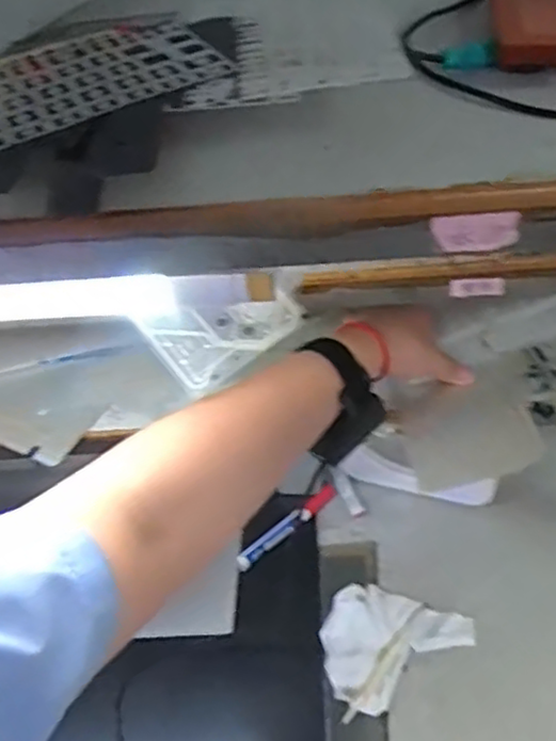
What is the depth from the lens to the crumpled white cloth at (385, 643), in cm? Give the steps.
Opposite edges: (320, 641), (475, 641)
True size across the line of sight ≈ 15.9 cm
Size in pixels = 475 - 320 = 155 px
Focal length ≈ 710 px
Depth = focal length * true size / size in pixels = 710 * 15.9 / 155 = 72.8 cm
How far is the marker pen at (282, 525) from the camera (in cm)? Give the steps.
Opposite edges: (238, 566), (335, 488)
True size across the line of sight ≈ 14.2 cm
Size in pixels = sqrt((335 - 238)^2 + (566 - 488)^2) = 124 px
Depth = focal length * true size / size in pixels = 710 * 14.2 / 124 = 81.3 cm
